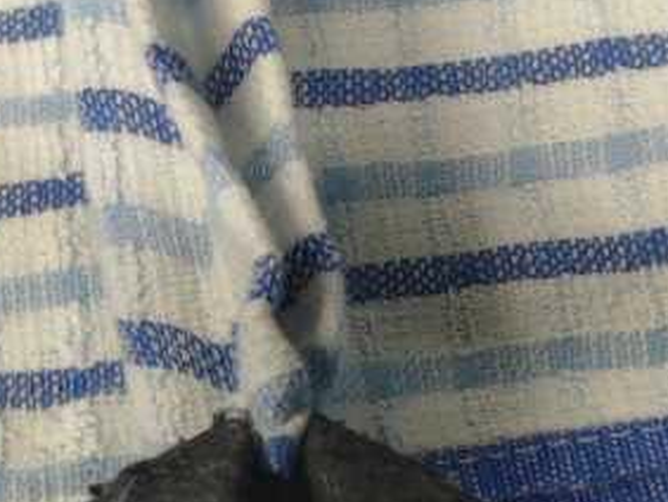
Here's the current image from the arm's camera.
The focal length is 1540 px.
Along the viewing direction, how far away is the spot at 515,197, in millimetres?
Roughly 197 mm.
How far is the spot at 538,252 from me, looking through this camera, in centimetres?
Roughly 19.5 cm.
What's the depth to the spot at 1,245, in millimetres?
Roughly 192 mm.
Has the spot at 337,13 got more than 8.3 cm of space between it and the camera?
Yes.
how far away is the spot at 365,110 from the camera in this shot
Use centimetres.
Roughly 19.8 cm.
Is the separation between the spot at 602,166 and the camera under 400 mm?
Yes.
